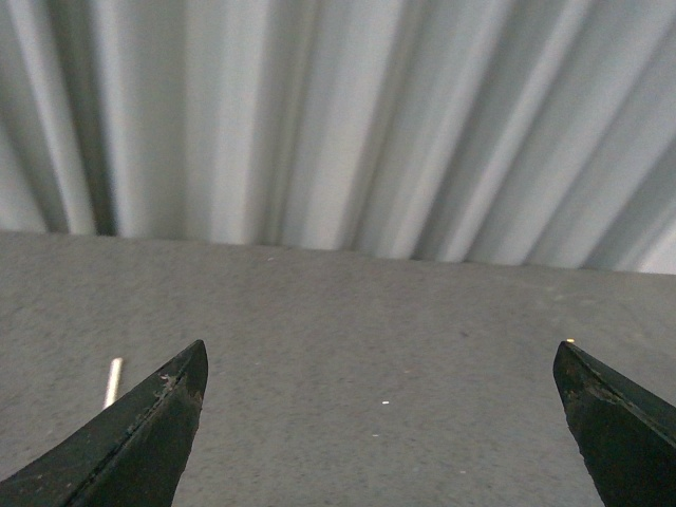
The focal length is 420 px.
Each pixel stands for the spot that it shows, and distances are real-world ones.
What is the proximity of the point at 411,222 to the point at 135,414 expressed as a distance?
57.9 centimetres

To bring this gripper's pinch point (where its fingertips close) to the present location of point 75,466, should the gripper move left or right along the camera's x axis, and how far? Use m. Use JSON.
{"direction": "left", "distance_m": 0.047}

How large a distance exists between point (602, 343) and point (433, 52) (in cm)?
46.0

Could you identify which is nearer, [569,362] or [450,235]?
[569,362]

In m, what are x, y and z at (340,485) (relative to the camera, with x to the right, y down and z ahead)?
(0.002, 0.191, 0.352)

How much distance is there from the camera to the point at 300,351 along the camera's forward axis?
0.458 m

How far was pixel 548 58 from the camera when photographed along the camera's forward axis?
498 millimetres

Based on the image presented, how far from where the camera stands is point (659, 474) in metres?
0.070

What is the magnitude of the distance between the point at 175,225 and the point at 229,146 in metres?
0.165

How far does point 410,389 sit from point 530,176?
384 mm

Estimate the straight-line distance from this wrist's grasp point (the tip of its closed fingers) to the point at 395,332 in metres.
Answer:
0.425

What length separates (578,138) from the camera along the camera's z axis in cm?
58.8

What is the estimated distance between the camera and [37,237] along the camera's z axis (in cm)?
50.6

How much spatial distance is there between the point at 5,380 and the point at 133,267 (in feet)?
0.581

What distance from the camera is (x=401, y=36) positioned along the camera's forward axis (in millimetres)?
471

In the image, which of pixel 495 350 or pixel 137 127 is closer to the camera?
pixel 137 127

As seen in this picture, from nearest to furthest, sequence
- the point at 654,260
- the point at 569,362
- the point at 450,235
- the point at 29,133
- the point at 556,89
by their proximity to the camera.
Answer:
the point at 569,362
the point at 29,133
the point at 556,89
the point at 450,235
the point at 654,260

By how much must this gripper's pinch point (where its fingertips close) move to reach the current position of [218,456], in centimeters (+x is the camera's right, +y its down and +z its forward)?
(-10.8, 14.3, 24.8)

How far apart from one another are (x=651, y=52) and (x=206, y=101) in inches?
21.93

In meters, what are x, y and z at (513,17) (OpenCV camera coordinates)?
(0.203, -0.280, 0.483)

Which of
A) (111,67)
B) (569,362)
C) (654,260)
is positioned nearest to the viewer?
(569,362)

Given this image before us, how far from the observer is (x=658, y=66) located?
1.775 feet

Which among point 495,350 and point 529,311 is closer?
point 495,350

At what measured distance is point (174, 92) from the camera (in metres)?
0.495

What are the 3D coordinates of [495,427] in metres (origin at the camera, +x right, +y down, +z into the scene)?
(0.164, 0.176, 0.435)

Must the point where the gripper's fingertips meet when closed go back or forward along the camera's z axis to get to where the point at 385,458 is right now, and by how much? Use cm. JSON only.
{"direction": "forward", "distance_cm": 28.0}

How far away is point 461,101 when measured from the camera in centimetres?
51.7
